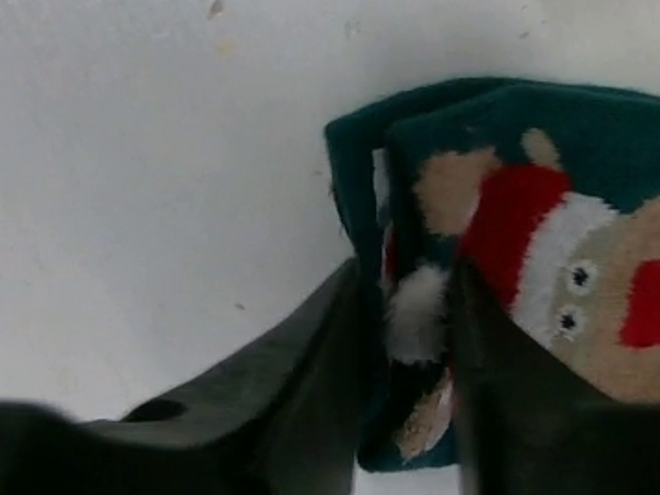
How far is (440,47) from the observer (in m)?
0.128

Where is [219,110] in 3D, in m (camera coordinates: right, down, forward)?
(-0.020, -0.025, 0.137)

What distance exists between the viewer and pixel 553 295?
5.46 inches

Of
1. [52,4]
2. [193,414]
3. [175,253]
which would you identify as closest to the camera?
[193,414]

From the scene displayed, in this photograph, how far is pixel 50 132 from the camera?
0.464 feet

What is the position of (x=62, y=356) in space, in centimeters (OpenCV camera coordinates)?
(-5.6, 2.3, 16.6)

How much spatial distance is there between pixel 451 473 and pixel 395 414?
3.9cm

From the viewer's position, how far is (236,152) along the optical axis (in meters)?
0.141

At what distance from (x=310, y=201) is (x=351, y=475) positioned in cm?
5.1

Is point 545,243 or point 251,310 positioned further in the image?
point 251,310

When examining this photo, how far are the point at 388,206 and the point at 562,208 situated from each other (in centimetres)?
3.3

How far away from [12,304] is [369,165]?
8.2 centimetres

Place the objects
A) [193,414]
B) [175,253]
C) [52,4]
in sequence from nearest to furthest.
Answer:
[193,414]
[52,4]
[175,253]

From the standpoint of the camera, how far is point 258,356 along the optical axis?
98 mm

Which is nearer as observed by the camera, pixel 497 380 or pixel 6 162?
pixel 497 380

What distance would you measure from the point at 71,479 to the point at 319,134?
0.101 metres

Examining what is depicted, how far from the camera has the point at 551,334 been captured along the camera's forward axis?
14.2 centimetres

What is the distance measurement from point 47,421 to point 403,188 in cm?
9.5

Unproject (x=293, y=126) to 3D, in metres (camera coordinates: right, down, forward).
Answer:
(-0.007, -0.023, 0.137)

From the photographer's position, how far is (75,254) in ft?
0.504

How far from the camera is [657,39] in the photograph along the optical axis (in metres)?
0.123

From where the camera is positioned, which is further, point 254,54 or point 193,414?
point 254,54

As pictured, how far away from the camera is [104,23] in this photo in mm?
131
